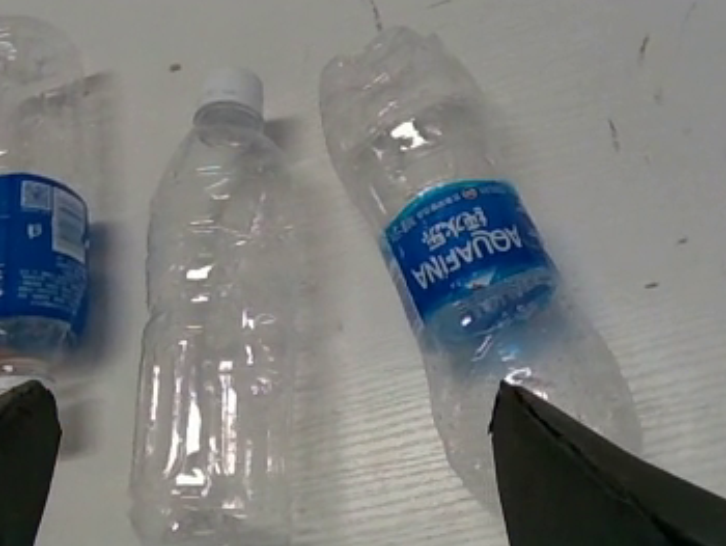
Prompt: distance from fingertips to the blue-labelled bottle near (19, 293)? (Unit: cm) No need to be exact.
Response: roughly 24 centimetres

